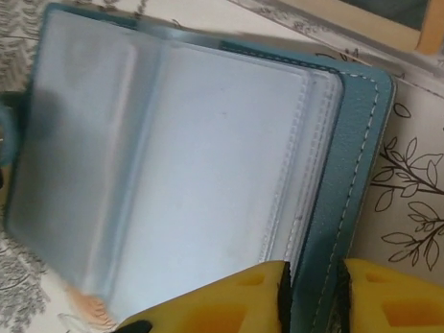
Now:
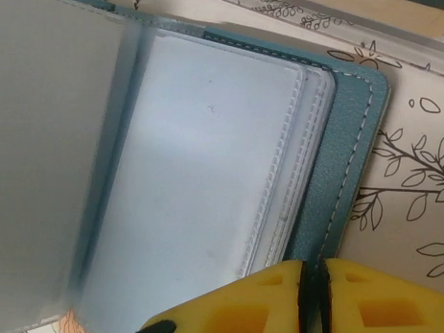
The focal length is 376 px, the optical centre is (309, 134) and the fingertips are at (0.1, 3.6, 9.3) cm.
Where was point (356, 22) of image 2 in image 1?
[341, 32]
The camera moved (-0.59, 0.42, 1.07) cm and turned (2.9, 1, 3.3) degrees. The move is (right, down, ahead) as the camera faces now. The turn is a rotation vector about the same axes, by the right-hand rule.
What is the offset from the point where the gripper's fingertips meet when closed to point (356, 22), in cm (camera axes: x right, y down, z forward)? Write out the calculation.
Match in image 1: (341, 32)
Lens distortion: small
With the camera's turn undone = (341, 32) rotated by (-2.9, -1, -3.3) degrees = (329, 51)
Shift in y = 51 − 22 = 29 px
Pixels from centre = 51 − 134 = -83 px
Depth = (focal length × move down − pixels from centre × move ahead) ÷ shift = (376 × 0.42 − (-83) × 1.07) ÷ 29 = (157.92 − (-88.81)) ÷ 29 = 246.73 ÷ 29 = 8.5 cm
Right of the camera = (x − centre x) × depth ÷ focal length = (356 − 309) × 8.5 ÷ 376 = 1.1 cm
Down from the camera = (y − centre y) × depth ÷ focal length = (22 − 134) × 8.5 ÷ 376 = -2.5 cm
Offset = (right, down, depth) − fingertips = (1.1, -2.5, 8.5) − (0.1, 3.6, 9.3) = (1.0, -6.1, -0.8) cm
Between the fingers? no
